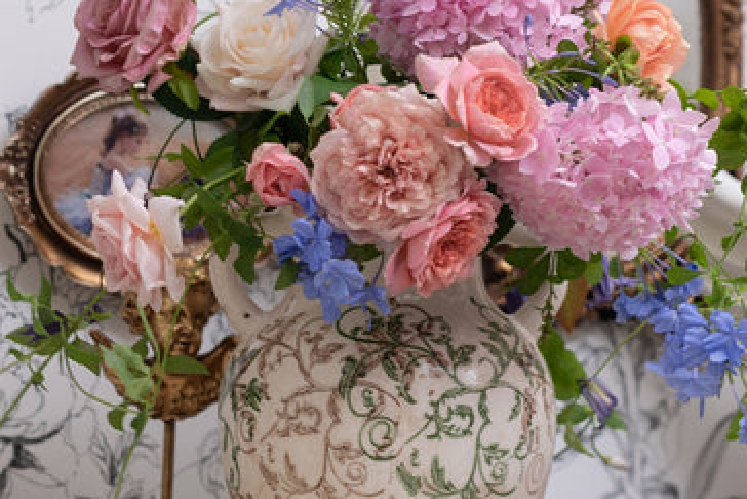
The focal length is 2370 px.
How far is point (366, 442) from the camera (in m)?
1.310
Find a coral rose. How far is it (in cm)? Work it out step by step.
Location: (386, 163)
Edges: (337, 228), (431, 99)
Size in pixels = sqrt((431 - 337)**2 + (228 - 99)**2) = 160 px
Physical size ~ 8.4 cm
Depth = focal length * physical size / size in pixels = 2370 * 8.4 / 160 = 124.4 cm
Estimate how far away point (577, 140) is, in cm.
126.1
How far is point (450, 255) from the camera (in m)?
1.260
